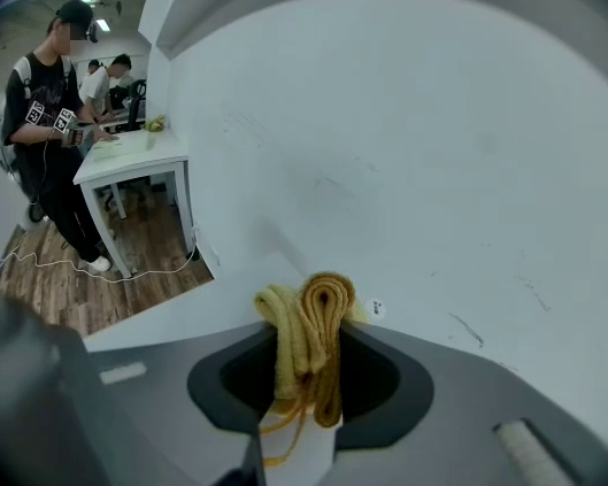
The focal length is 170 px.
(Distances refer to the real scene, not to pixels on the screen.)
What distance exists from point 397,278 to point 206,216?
79.5cm

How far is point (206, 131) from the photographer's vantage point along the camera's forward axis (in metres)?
0.515

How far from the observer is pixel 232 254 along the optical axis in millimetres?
619

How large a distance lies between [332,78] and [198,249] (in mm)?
1288

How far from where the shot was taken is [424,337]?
0.691 feet

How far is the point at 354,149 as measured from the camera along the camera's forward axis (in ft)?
0.678

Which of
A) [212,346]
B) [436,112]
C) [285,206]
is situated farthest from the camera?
[285,206]

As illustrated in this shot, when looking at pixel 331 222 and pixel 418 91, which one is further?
pixel 331 222

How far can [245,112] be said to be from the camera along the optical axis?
33.5cm

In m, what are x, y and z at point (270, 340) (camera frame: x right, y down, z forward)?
(-0.018, 0.052, 0.085)

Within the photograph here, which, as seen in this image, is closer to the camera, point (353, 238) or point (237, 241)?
point (353, 238)

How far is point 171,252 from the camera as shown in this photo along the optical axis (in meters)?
1.169

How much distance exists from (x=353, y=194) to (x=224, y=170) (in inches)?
16.68

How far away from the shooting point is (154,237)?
1.210 metres

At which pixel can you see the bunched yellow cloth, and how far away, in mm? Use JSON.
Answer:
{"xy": [309, 333], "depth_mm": 89}

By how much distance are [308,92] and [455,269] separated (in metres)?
0.325

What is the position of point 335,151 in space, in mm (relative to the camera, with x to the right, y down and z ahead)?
(43, -131, 226)

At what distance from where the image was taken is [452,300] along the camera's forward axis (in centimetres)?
17.2
